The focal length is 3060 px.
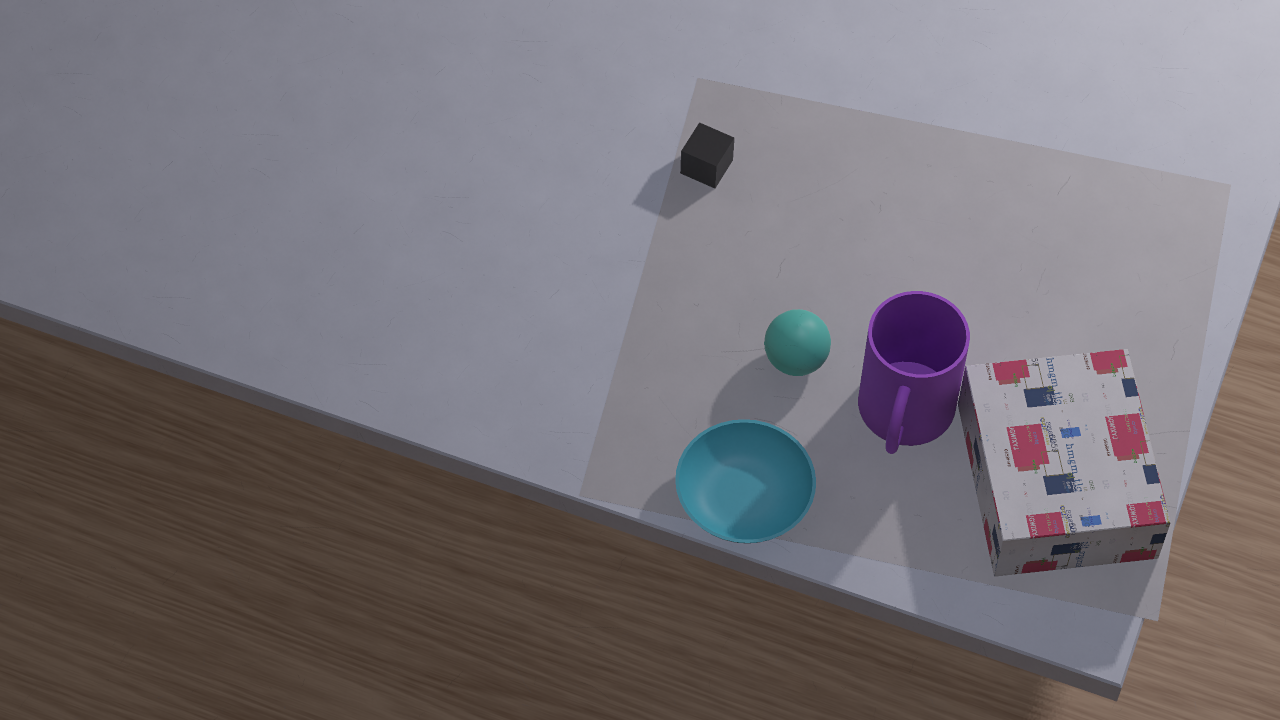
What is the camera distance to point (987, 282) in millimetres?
2664

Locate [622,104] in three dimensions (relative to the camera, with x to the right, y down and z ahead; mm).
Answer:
(-16, -231, 2757)

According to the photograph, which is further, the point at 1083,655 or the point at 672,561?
the point at 672,561

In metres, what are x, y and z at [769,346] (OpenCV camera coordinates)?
(0.109, -0.011, 2.582)

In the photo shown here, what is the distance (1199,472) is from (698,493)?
41.37 inches

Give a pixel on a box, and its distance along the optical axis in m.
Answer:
(1062, 462), 2.498 m

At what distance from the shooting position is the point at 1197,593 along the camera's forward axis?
334.3 cm

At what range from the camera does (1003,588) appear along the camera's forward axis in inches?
98.82

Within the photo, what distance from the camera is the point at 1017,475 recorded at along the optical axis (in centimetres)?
249.1

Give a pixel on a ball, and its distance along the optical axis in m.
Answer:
(797, 342), 2.568 m

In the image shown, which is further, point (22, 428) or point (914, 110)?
point (22, 428)

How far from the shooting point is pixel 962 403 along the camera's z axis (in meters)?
2.576

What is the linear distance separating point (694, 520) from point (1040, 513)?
28.2 centimetres

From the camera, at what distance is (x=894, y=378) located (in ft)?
8.182

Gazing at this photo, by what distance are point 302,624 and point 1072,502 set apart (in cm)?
111.0

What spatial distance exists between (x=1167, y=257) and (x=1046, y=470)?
0.952 feet

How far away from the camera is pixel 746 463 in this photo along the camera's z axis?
2.563 metres

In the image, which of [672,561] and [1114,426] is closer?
[1114,426]

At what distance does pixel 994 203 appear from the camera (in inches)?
106.56
